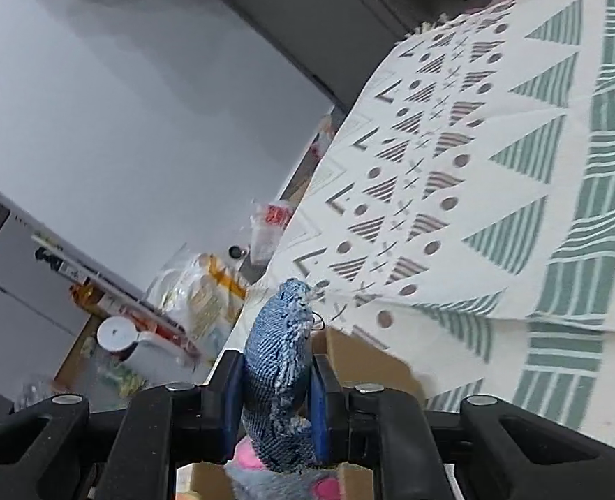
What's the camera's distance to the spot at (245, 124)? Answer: 1.605 metres
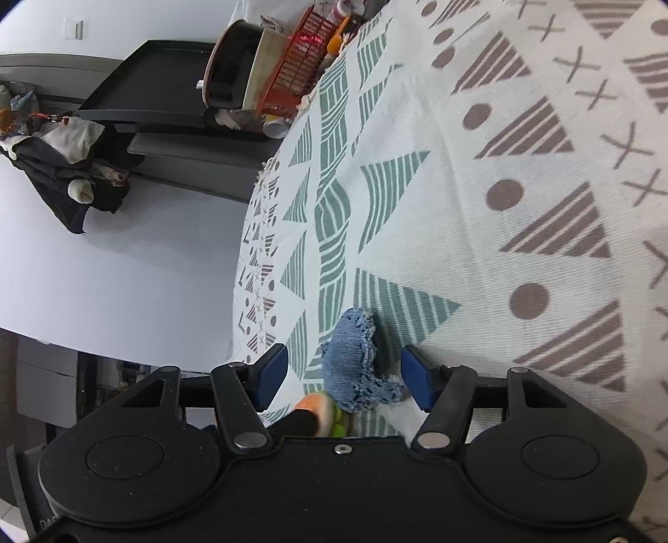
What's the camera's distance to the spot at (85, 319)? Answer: 1.046 metres
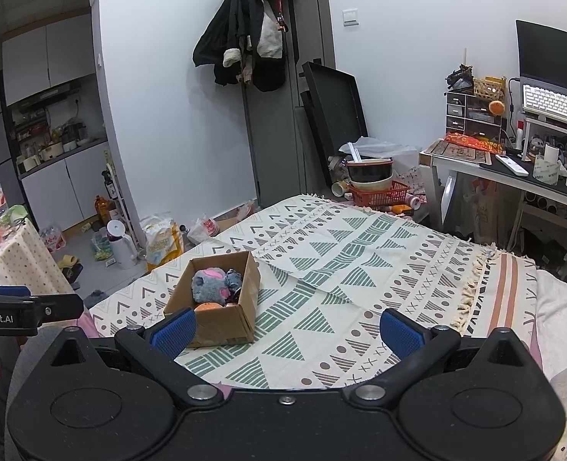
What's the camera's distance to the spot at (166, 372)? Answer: 0.061 metres
